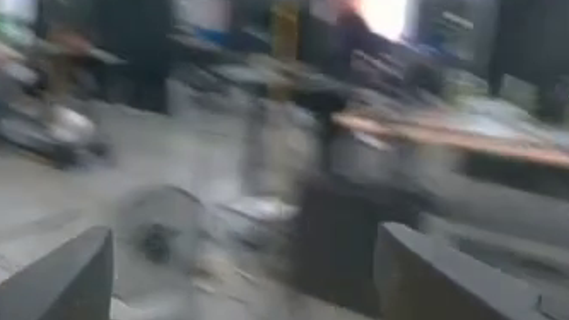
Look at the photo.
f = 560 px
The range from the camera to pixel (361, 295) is 2.577 m.
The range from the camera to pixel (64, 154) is 4.362 m.
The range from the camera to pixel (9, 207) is 3.430 m.
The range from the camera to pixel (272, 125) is 3.804 m.
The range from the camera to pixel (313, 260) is 2.650 m.
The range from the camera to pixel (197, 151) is 5.123 m.
